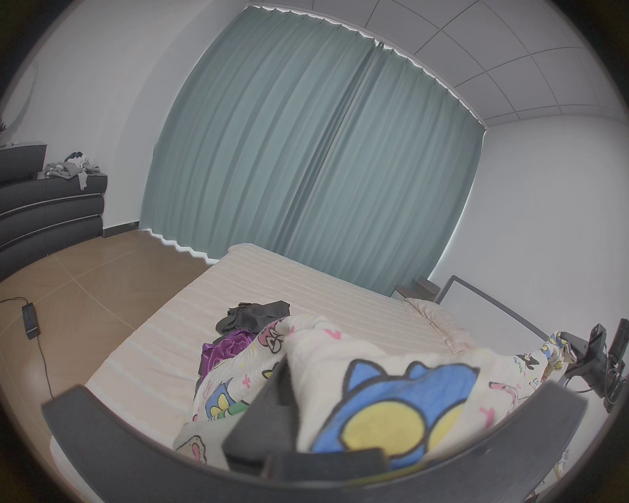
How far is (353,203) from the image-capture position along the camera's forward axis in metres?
1.48

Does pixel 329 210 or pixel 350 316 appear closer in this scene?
pixel 350 316

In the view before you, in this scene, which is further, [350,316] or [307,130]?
[307,130]

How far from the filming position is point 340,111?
1.22 meters

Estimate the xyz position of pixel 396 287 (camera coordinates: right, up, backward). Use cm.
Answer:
(96.8, -42.2, -183.7)

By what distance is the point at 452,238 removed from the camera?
1.65 metres

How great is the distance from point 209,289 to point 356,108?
175.4cm

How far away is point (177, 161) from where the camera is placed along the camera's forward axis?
4.000 feet

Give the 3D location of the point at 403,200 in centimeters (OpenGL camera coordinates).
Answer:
(89.0, 50.3, -150.9)

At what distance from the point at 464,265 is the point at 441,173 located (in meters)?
1.00

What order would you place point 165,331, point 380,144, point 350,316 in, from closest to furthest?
point 165,331, point 350,316, point 380,144

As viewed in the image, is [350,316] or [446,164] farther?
[446,164]

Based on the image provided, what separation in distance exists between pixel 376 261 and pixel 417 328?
0.80m

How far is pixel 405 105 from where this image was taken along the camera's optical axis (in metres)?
1.22

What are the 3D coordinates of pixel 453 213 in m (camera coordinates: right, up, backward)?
(1.632, 0.444, -1.599)

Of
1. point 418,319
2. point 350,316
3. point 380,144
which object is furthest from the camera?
point 380,144

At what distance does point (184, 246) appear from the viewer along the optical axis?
149.7cm

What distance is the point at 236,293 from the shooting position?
0.65m

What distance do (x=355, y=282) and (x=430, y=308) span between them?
76.7 cm

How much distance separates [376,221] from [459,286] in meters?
1.09

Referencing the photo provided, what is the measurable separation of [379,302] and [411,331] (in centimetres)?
33.0

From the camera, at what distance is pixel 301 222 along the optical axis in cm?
148.1

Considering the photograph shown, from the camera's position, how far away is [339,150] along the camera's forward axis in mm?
1330
